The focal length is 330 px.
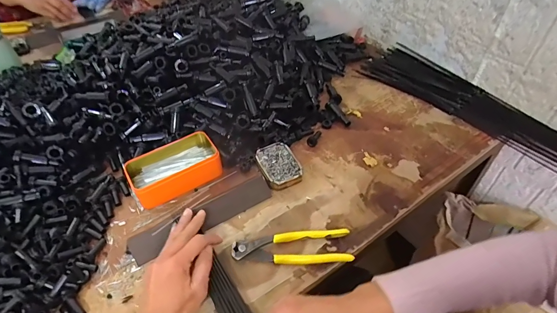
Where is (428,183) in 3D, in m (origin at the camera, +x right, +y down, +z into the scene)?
(0.242, 0.044, 0.523)

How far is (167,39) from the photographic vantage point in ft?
2.145

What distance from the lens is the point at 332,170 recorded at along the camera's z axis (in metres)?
0.555

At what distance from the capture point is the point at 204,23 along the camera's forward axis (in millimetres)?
680

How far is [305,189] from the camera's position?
532 millimetres

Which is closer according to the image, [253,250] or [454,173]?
[253,250]

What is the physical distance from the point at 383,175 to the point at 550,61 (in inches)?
12.37

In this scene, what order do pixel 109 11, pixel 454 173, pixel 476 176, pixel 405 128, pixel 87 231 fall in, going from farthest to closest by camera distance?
pixel 109 11
pixel 476 176
pixel 405 128
pixel 454 173
pixel 87 231

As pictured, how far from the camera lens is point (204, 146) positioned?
0.584 metres

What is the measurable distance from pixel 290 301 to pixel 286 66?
49.6 cm

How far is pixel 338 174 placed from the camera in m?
0.549

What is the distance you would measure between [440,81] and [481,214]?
0.314 metres

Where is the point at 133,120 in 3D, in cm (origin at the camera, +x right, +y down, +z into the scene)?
(-25.5, -6.3, 58.1)

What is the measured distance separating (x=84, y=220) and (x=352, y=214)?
40.7 centimetres

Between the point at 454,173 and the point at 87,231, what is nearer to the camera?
the point at 87,231

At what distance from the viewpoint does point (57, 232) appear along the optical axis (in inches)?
18.45

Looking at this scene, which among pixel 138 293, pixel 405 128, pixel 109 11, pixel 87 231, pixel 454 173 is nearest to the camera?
pixel 138 293

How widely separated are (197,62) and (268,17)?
0.690 feet

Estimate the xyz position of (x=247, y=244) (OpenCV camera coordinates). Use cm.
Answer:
(-4.3, 12.5, 45.8)

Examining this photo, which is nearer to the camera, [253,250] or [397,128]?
[253,250]

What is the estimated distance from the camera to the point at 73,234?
47.3 centimetres

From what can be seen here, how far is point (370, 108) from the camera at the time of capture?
655 millimetres

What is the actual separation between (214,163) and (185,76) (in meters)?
0.195
